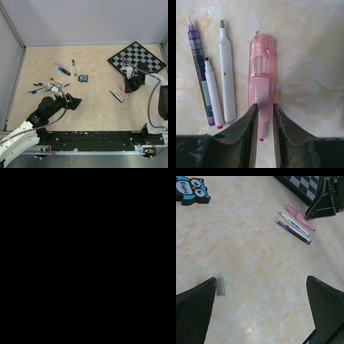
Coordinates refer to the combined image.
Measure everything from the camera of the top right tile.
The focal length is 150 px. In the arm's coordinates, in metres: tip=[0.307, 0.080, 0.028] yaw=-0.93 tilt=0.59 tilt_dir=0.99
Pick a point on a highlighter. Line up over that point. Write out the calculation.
Highlighter: at (261, 80)
Going straight down, the gripper lands at: (266, 104)
Offset right in the image ≈ -0.005 m
Offset up in the image ≈ 0.024 m
Image right, in the arm's axes = (cos(yaw), sin(yaw)) = (cos(-0.93), sin(-0.93)) = (0.598, -0.802)
Image up, in the arm's axes = (-sin(yaw), cos(yaw)) = (0.802, 0.598)
Move = offset right * image right + offset up * image up = -0.005 * (0.598, -0.802) + 0.024 * (0.802, 0.598) = (0.016, 0.018) m
Target = tip + move = (0.307, 0.080) + (0.016, 0.018) = (0.323, 0.098) m
Length of the move = sqrt(0.016^2 + 0.018^2) = 0.024 m
Lined up before the move (within 0.02 m)? 0.024 >= 0.02, so no
